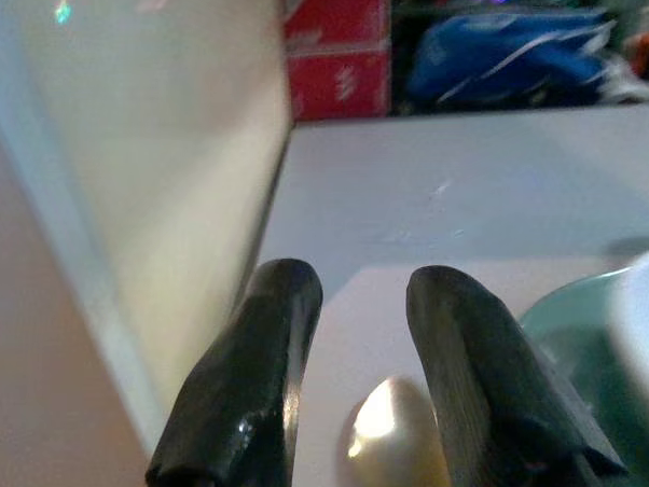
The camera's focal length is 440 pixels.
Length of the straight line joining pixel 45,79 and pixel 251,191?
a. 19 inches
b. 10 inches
b. 10 inches
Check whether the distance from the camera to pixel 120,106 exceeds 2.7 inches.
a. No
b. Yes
b. Yes
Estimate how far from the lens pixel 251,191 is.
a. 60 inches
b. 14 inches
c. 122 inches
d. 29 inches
b. 14 inches
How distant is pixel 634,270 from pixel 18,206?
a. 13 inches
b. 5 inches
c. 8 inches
c. 8 inches
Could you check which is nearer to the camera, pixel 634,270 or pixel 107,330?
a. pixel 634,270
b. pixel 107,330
b. pixel 107,330
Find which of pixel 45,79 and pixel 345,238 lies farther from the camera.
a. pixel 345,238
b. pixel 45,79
a. pixel 345,238
